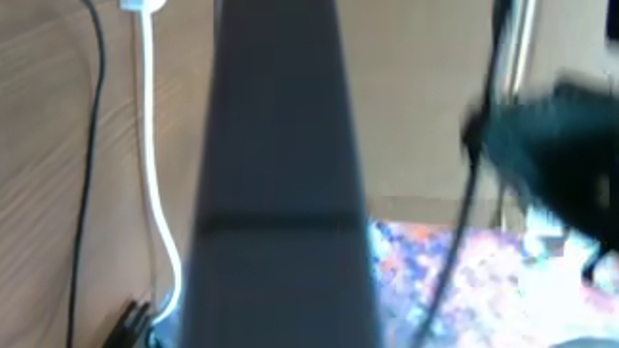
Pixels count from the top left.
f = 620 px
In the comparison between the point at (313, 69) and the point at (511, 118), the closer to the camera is the point at (313, 69).
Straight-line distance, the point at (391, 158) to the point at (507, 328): 348 mm.
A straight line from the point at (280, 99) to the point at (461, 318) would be 1031 mm long.
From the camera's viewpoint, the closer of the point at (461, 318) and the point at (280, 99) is the point at (280, 99).
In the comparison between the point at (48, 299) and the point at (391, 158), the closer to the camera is the point at (48, 299).
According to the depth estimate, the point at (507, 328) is 1034 mm from the camera.
